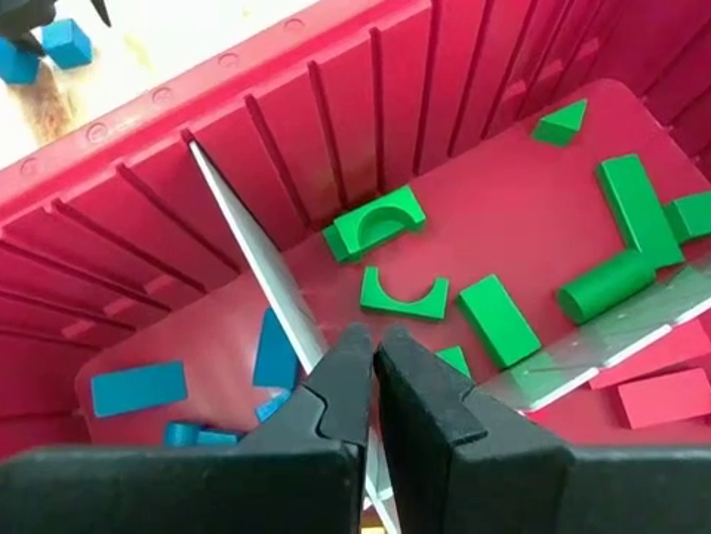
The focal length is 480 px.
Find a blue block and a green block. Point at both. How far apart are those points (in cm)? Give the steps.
Blue block: at (132, 390), depth ≈ 36.1 cm
Green block: at (510, 340), depth ≈ 33.5 cm
Difference across the image ≈ 27.8 cm
Depth difference = 36.1 - 33.5 = 2.6 cm
Total distance = √(difference across the image² + depth difference²) = √(27.8² + 2.6²) = 27.9 cm
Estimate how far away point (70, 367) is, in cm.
37.2
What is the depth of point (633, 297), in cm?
33.4
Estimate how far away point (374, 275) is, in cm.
36.3
